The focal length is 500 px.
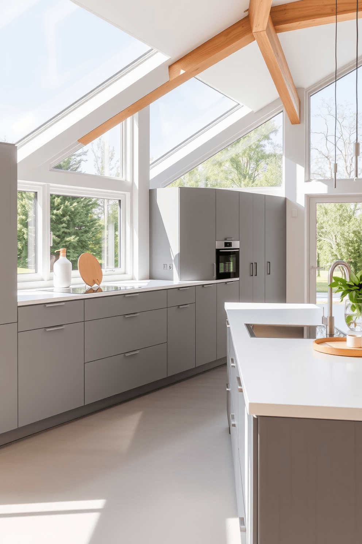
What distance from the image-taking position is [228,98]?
5969 millimetres

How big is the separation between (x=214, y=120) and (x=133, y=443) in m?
4.25

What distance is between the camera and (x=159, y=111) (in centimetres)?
530

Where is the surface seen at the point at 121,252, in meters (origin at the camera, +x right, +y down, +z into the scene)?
(-0.62, -0.21, 5.17)

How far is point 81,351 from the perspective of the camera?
11.7 feet

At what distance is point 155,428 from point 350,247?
13.3 feet

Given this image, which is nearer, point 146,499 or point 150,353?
point 146,499

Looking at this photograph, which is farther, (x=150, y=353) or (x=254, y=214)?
(x=254, y=214)

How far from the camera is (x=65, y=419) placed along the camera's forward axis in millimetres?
3512

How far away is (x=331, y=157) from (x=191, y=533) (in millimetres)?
5291

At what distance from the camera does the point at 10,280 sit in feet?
10.1

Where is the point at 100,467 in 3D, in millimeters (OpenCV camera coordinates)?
(-453, 1097, 2797)

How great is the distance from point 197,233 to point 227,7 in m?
2.08

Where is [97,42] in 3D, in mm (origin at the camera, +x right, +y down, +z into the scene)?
(-623, -1718, 3723)

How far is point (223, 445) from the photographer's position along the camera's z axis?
309cm

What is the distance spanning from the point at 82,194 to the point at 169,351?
5.48 feet

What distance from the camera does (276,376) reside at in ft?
5.13

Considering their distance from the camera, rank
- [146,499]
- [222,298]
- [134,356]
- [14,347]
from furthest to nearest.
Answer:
1. [222,298]
2. [134,356]
3. [14,347]
4. [146,499]

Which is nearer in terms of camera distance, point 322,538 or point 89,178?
point 322,538

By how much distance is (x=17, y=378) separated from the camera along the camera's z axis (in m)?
3.08

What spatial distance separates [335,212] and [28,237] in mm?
4014

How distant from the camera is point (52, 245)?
4336 mm

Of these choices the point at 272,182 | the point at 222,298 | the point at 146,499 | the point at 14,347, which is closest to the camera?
the point at 146,499
